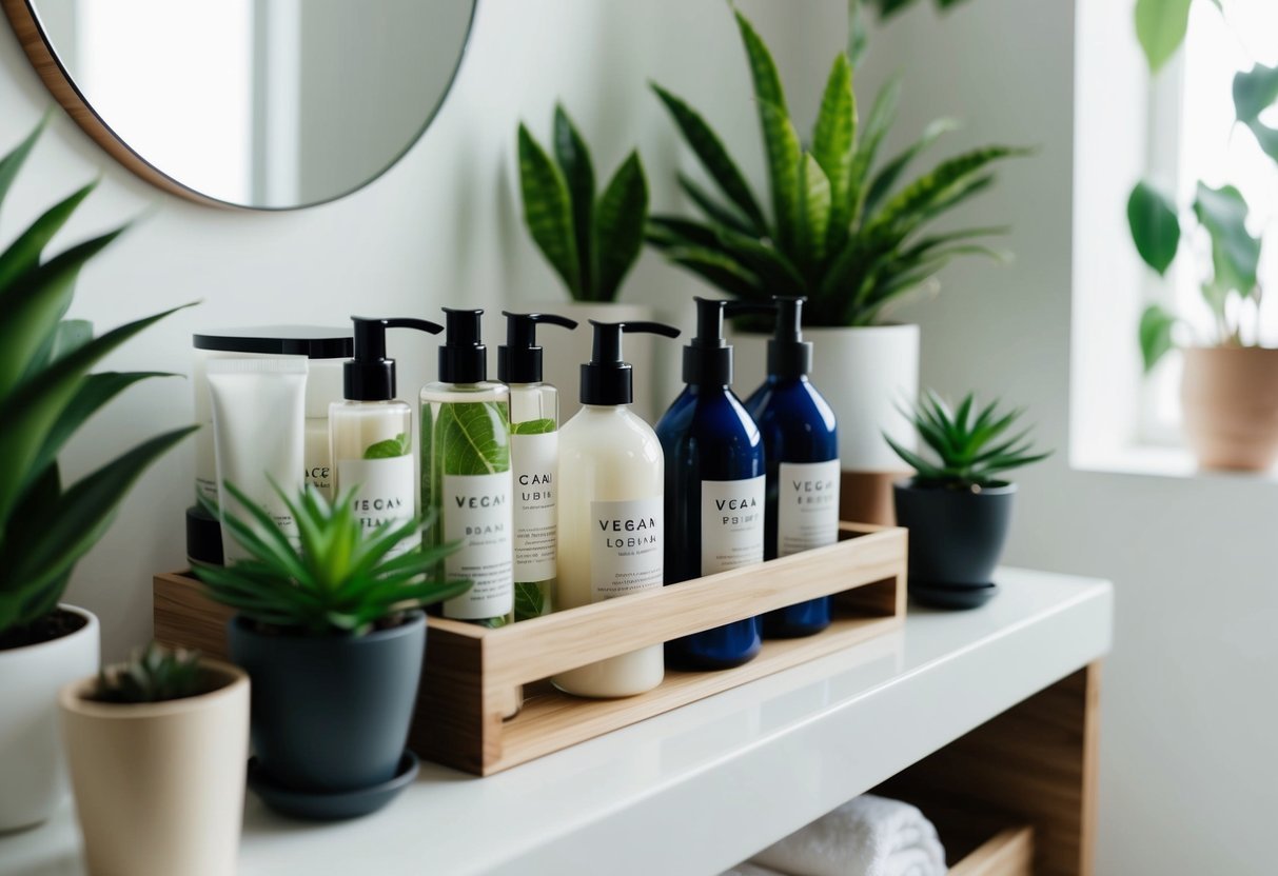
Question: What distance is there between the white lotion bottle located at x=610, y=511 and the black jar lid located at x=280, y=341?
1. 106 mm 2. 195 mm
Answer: 2.

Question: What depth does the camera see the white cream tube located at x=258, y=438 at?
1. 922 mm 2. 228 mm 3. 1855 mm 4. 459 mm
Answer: 1.

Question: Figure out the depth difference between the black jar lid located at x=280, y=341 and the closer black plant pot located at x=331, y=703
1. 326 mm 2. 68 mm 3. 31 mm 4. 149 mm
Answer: 4.

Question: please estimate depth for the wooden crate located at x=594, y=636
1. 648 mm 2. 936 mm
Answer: 2.

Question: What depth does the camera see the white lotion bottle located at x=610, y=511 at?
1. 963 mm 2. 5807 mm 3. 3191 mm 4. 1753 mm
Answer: 1.

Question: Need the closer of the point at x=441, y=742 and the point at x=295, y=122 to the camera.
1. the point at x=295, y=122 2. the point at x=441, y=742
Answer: 2.

